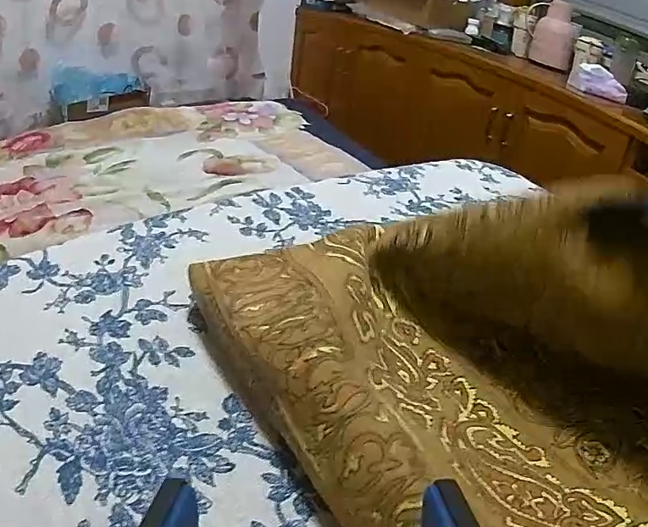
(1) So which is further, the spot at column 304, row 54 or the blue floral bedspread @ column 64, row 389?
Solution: spot at column 304, row 54
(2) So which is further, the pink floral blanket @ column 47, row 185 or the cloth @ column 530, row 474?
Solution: pink floral blanket
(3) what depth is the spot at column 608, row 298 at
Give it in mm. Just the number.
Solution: 181
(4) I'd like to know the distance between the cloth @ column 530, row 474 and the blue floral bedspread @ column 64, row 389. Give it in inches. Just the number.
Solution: 7.6
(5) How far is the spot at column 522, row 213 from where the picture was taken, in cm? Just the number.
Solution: 20.0
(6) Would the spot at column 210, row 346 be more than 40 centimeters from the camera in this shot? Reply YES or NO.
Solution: NO
